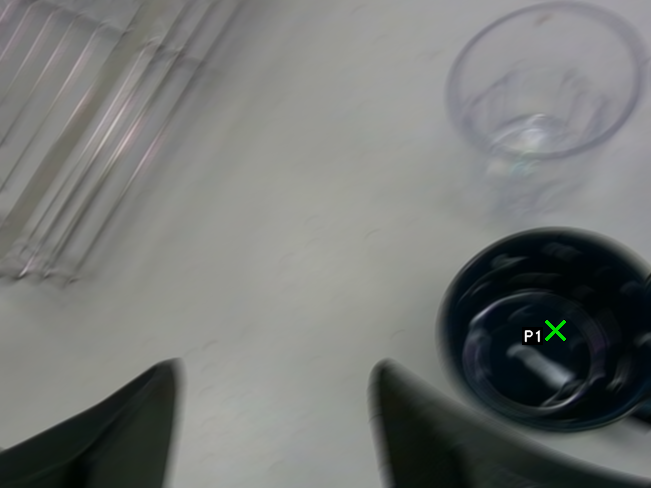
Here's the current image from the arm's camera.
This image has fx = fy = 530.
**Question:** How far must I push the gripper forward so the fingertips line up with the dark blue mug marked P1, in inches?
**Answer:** 3.6 inches more.

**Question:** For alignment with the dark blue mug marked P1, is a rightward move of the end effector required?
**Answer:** yes

